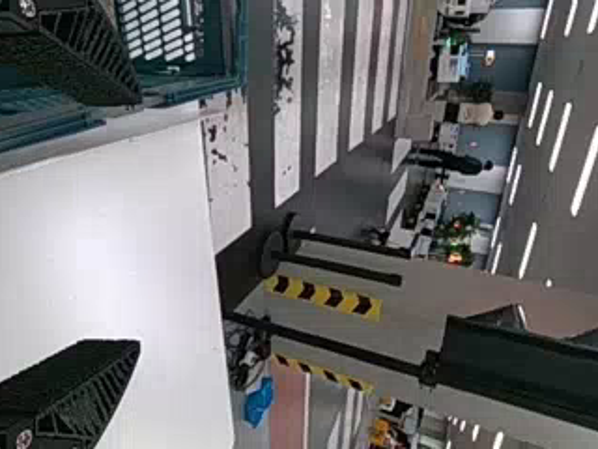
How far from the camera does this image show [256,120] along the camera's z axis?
7.520 ft

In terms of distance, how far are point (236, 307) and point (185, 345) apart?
183.2 cm

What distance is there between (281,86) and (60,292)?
7.386 feet

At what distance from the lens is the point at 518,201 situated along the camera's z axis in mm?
10555

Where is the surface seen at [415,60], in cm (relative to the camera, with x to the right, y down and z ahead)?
(186.8, -262.7, 648.5)

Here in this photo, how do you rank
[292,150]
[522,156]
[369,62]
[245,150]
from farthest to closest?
[522,156]
[369,62]
[292,150]
[245,150]

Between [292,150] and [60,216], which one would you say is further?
[292,150]

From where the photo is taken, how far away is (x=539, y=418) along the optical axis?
2304 mm

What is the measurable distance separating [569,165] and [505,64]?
318.02 inches

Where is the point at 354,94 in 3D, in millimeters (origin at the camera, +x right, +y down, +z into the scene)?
(531, -1260, 3920)

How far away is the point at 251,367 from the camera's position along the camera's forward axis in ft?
8.882

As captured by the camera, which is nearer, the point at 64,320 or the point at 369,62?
the point at 64,320

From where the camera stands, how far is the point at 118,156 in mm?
473

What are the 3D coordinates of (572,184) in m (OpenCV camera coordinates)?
(4.093, -0.603, 6.069)

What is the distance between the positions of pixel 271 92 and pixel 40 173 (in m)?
2.129

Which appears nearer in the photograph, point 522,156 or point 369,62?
point 369,62

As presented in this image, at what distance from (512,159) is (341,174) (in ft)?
36.721

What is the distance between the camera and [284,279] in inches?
110.33

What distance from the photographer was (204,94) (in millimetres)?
350

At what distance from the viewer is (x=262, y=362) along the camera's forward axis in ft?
9.427

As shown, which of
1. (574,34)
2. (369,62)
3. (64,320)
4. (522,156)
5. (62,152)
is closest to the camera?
(62,152)

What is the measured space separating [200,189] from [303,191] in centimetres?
257.7

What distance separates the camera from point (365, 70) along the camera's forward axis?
4.132 metres
